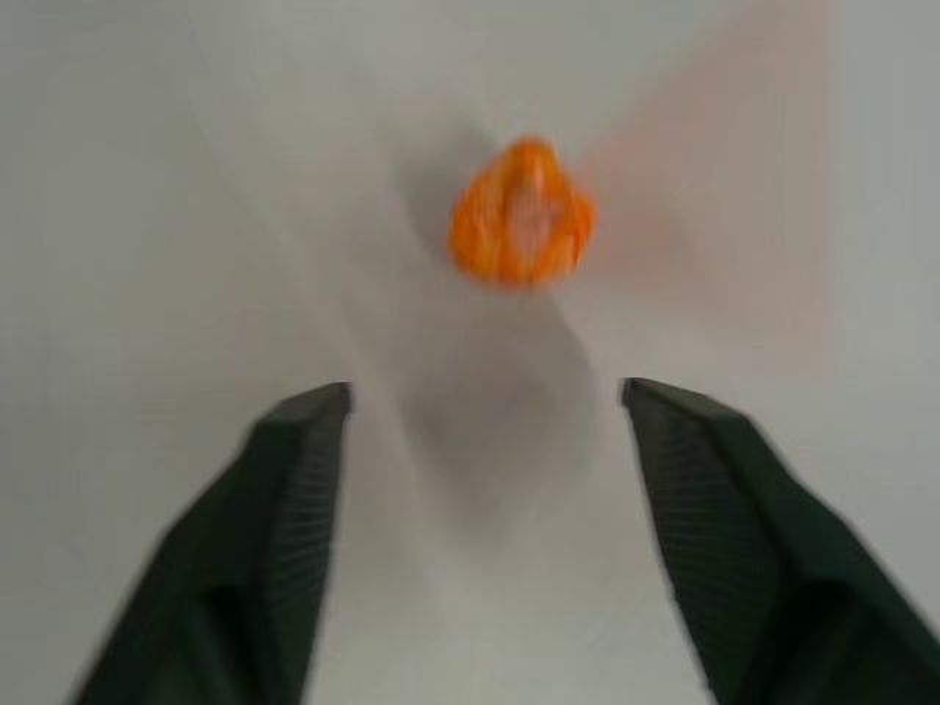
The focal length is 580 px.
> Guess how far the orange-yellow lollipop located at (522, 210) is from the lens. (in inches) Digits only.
4.4
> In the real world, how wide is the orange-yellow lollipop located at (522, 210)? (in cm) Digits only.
2.8
